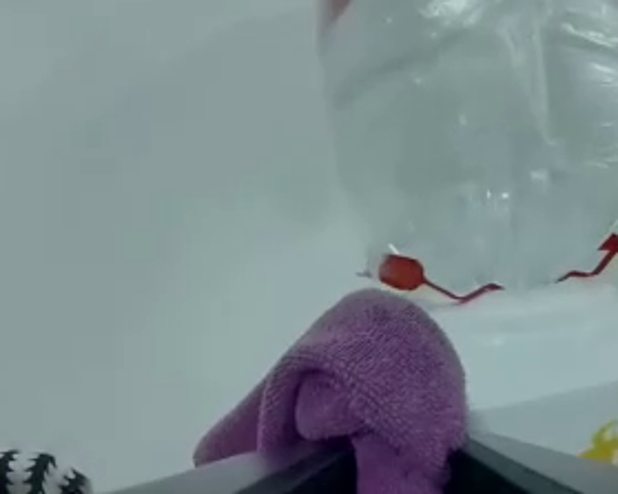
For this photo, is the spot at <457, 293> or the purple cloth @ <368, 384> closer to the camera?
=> purple cloth @ <368, 384>
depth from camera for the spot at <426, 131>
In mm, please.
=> 166
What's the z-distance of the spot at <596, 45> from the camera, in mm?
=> 125
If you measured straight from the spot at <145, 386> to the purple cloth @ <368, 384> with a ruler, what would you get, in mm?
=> 452
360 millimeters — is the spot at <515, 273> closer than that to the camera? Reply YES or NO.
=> YES
